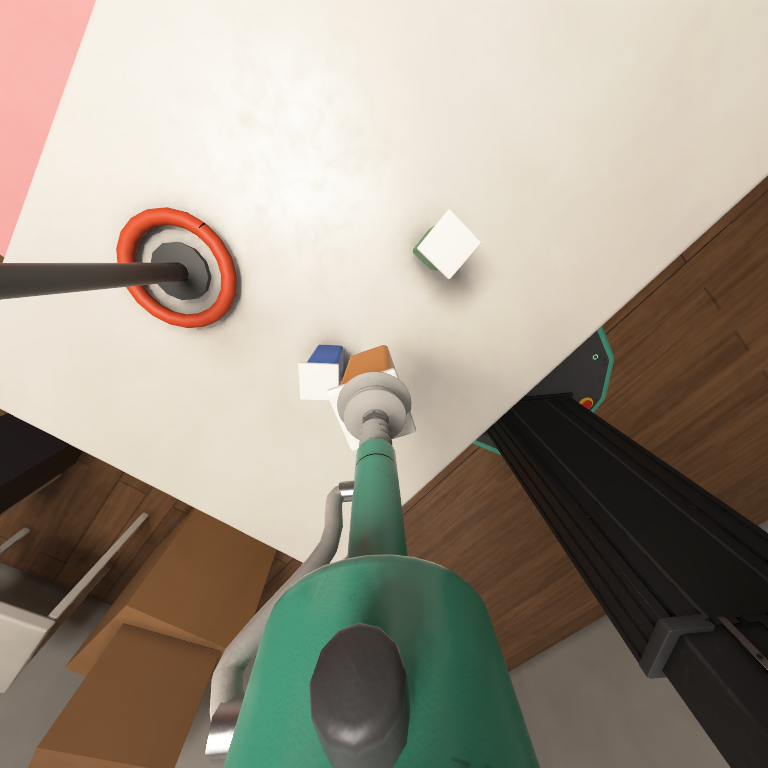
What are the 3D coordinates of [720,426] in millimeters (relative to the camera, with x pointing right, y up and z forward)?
(1534, -194, 1347)

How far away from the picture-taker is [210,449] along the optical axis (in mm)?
470

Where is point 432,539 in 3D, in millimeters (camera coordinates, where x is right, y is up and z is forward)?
(257, -823, 1564)

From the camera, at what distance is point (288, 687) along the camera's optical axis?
4.4 cm

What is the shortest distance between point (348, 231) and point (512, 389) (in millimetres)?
318

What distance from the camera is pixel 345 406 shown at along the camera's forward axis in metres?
0.16

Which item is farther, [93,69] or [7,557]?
[7,557]

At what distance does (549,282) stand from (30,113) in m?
0.80

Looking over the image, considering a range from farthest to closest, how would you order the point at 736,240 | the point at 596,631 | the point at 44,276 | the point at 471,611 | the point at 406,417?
the point at 596,631
the point at 736,240
the point at 44,276
the point at 406,417
the point at 471,611

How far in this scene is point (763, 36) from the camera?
0.992 ft

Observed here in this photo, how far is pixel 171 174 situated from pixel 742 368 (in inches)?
77.60

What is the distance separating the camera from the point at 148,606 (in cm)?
100.6

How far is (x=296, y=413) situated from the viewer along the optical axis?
450mm

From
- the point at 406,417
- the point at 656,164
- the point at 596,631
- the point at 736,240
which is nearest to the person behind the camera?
the point at 406,417

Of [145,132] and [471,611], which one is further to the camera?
[145,132]

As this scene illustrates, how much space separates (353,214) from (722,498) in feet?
7.43

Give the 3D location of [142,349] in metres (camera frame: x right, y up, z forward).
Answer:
(-0.331, 0.047, 0.405)

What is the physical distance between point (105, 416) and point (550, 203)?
676 mm

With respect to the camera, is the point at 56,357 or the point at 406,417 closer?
the point at 406,417

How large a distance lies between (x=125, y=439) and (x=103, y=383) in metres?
0.09

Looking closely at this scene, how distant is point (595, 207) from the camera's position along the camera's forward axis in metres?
0.36

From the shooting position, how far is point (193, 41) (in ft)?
0.95

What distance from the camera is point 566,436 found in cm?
77.2
